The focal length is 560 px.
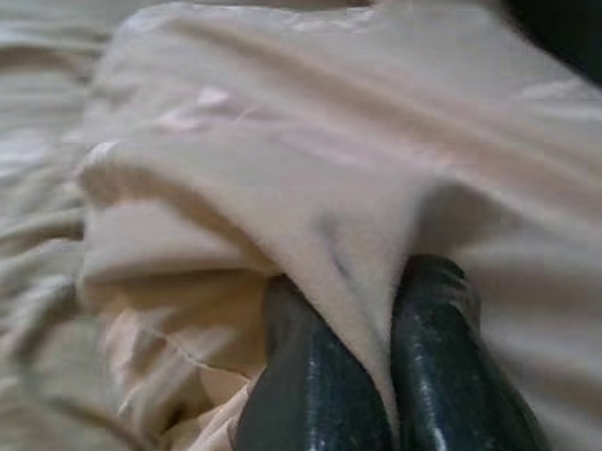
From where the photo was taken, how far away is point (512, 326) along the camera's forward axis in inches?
3.97

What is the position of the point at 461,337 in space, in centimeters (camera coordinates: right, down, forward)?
(2.0, 1.4, 6.6)

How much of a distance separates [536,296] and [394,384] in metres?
0.06

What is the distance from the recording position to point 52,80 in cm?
52.9

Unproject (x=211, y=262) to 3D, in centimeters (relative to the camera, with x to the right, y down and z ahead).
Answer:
(-1.7, 0.7, 10.5)

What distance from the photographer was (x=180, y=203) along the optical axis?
0.404 ft

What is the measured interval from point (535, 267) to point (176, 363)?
82mm

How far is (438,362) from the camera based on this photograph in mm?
62

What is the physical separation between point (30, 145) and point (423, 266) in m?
0.47

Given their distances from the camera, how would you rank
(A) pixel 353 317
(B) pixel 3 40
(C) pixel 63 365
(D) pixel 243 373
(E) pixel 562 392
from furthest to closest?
(B) pixel 3 40, (C) pixel 63 365, (D) pixel 243 373, (E) pixel 562 392, (A) pixel 353 317

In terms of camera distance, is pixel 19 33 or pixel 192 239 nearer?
pixel 192 239

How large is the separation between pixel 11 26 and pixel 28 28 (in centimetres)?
1.4

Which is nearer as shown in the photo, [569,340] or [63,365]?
[569,340]

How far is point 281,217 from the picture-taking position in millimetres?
86

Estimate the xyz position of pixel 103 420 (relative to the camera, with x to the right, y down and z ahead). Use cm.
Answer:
(-11.9, 11.7, 33.3)

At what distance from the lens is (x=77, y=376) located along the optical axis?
347 mm

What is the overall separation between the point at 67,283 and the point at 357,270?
356 millimetres

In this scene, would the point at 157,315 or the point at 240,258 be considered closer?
the point at 240,258

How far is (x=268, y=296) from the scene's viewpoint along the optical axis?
79mm

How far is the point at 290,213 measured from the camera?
87mm

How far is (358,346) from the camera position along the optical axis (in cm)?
6.2

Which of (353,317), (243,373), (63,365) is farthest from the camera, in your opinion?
(63,365)

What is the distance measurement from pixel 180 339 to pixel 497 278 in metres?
0.07
